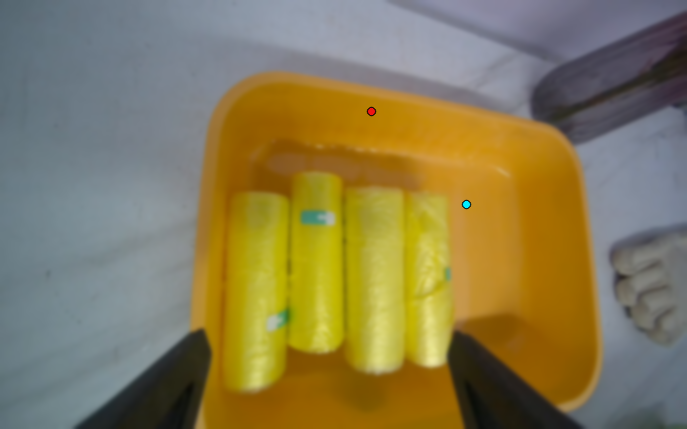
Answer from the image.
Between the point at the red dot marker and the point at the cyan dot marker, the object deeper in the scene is the point at the cyan dot marker.
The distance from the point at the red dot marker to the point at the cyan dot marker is 16 cm.
